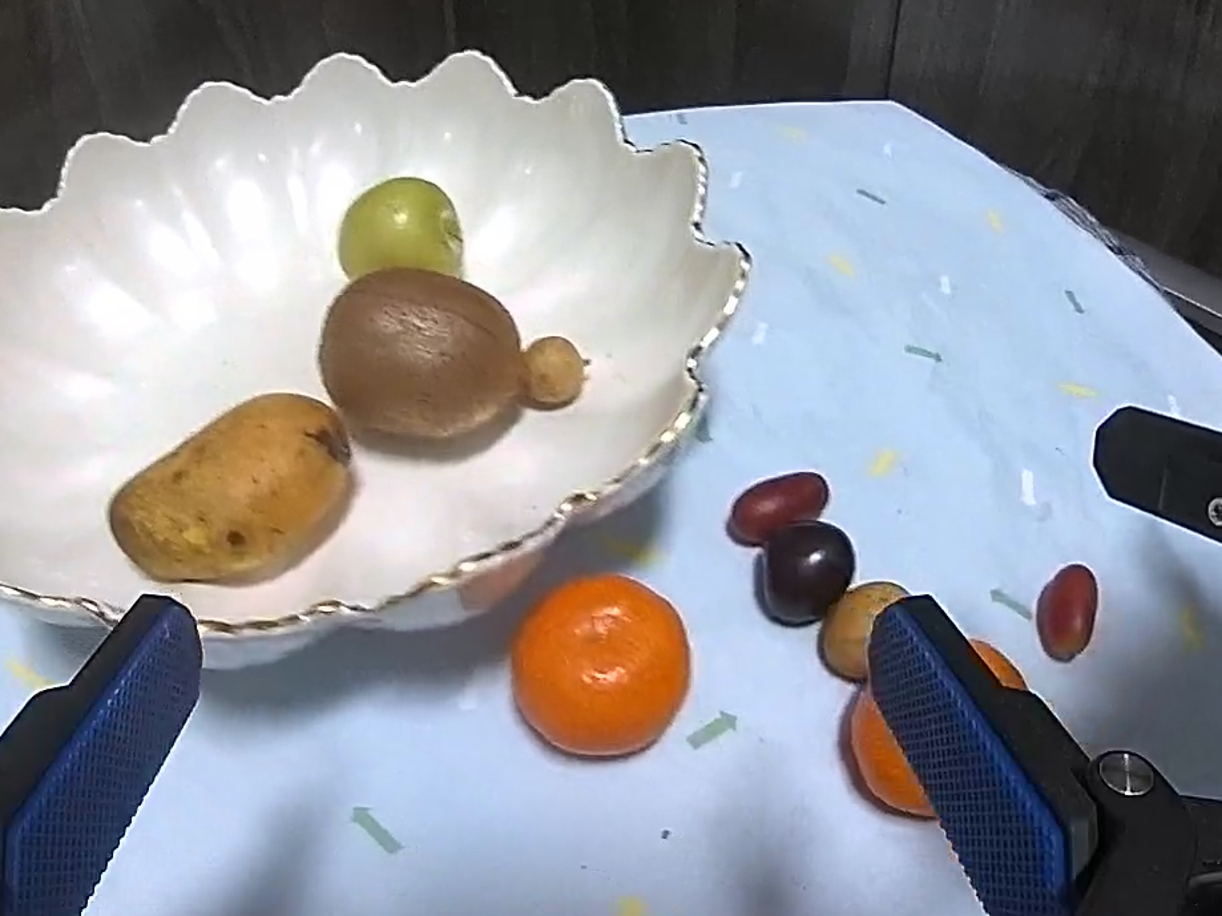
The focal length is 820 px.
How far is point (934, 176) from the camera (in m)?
0.382
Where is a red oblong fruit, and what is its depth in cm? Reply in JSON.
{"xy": [783, 500], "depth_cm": 23.3}
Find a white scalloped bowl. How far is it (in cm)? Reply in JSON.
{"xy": [170, 290], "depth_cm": 32.1}
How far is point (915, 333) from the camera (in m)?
0.301
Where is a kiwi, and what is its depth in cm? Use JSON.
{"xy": [422, 356], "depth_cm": 23.6}
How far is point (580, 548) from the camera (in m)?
0.241
